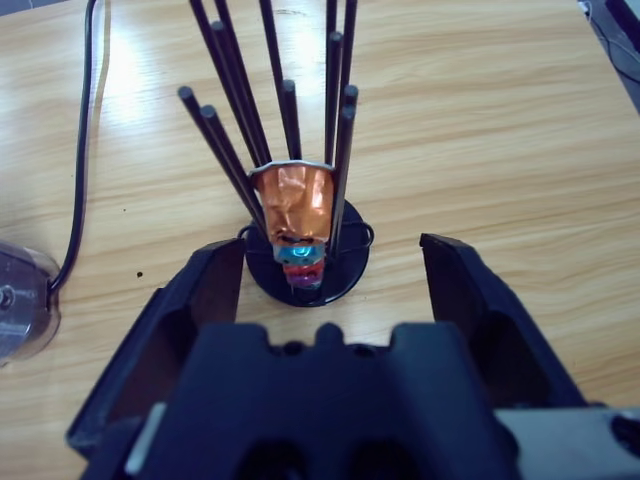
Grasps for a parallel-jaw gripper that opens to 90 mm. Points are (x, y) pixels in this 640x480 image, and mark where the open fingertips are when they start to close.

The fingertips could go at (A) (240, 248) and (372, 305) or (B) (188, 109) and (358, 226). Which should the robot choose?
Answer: B

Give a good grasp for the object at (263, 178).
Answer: [[151, 174], [405, 184]]

